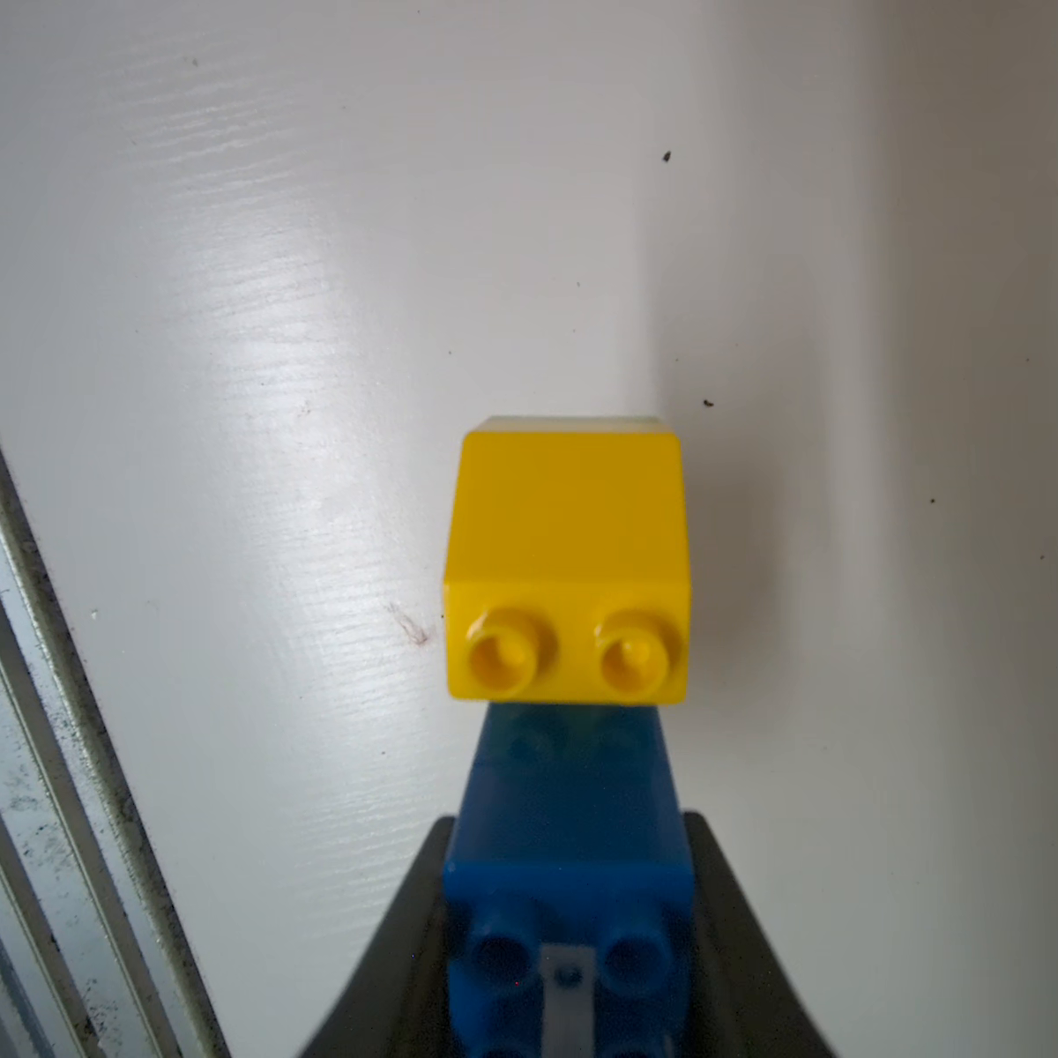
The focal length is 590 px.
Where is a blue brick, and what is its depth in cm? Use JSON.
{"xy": [569, 846], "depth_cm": 7.4}
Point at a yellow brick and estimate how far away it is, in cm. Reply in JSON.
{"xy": [569, 538], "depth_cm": 8.6}
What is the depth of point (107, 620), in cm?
20.1
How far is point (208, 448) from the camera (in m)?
0.19
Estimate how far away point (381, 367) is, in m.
0.18
